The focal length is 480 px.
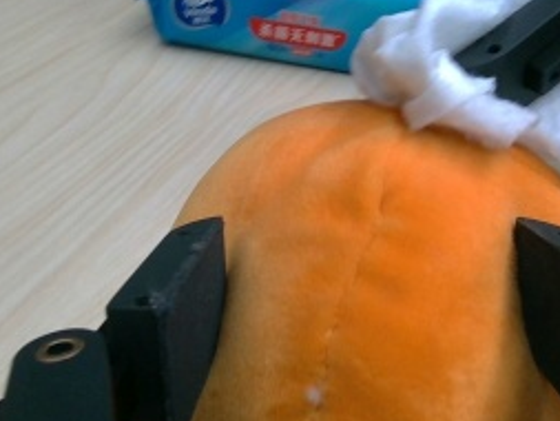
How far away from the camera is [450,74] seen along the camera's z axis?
0.103m

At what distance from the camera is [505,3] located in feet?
0.348

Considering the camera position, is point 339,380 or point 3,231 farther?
point 3,231

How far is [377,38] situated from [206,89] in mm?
203

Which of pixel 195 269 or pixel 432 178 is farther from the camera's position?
pixel 432 178

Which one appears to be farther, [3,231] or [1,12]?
[1,12]

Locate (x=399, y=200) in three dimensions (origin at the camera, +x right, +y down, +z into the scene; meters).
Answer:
(0.022, -0.002, 0.085)

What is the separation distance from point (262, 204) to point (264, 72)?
23.6cm

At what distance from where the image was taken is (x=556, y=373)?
74 millimetres

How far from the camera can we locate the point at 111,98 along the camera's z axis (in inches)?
11.34

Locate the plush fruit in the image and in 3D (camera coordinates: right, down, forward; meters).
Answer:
(377, 320), at (0.016, 0.018, 0.076)

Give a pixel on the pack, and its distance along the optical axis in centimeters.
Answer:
[299,5], 29.2 centimeters

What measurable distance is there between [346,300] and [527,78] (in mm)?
74

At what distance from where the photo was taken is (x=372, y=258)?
81mm

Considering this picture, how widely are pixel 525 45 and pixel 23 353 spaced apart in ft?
0.366

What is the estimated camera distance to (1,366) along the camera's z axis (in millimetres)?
175

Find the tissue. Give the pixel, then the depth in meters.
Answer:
[541,120], 0.109 meters

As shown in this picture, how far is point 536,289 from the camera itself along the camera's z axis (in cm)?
7.9

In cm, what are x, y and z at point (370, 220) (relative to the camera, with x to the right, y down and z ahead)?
(1.6, 0.2, 8.5)

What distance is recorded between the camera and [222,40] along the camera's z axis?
12.45 inches
